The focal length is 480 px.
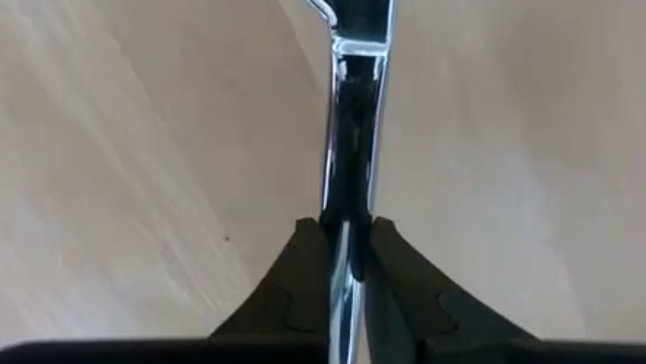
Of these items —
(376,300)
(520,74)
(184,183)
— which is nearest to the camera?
(376,300)

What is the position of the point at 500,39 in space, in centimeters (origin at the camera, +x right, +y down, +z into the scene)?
(4.4, -3.6, 11.9)

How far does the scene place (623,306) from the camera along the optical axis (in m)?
0.150

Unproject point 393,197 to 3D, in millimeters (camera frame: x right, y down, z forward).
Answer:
(20, 4, 140)

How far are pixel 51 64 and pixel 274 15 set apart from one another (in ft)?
0.217

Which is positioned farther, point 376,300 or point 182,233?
point 182,233

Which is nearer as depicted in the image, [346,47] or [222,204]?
[346,47]

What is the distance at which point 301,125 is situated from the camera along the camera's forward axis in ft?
0.433

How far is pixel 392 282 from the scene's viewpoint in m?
0.076

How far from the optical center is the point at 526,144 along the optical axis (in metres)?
0.130

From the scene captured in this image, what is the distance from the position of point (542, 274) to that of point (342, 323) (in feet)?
0.263

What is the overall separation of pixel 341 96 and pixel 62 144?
3.79 inches

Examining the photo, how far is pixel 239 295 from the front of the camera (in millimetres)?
159

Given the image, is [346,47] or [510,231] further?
[510,231]

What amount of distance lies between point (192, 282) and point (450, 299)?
0.108 m

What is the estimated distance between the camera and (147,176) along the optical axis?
142mm

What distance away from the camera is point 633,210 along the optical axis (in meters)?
0.136

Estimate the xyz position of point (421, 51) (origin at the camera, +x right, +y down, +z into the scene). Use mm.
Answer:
(25, -33, 122)

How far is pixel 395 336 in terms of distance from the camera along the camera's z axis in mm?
71

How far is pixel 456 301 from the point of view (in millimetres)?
71

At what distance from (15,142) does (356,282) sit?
0.116 metres

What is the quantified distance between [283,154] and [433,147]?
42 mm

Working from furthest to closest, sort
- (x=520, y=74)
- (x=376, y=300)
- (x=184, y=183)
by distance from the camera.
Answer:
(x=184, y=183) > (x=520, y=74) > (x=376, y=300)
